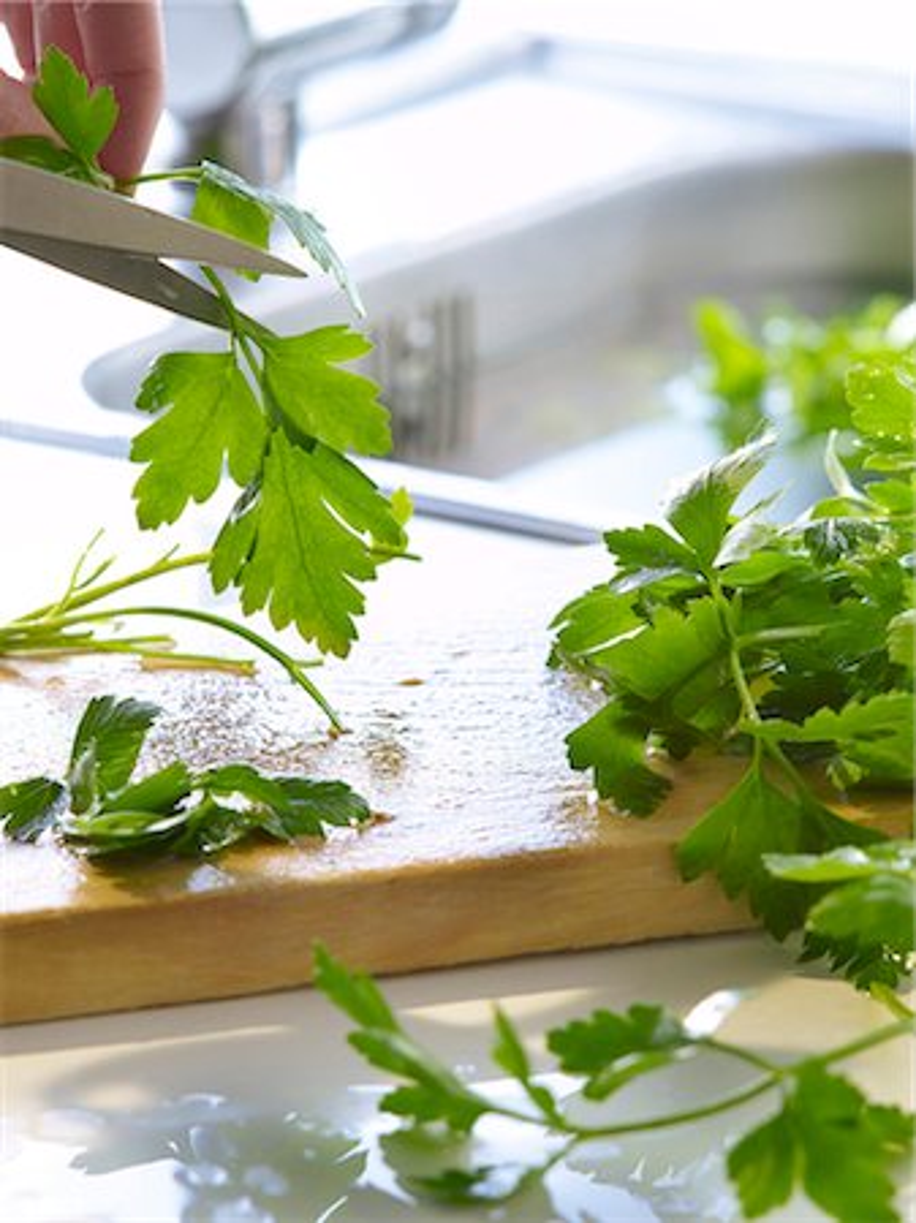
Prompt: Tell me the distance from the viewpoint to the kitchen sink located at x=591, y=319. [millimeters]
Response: 1826 mm

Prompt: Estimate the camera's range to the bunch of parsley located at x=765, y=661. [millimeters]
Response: 936 mm

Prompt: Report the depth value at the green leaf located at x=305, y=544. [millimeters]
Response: 947 mm

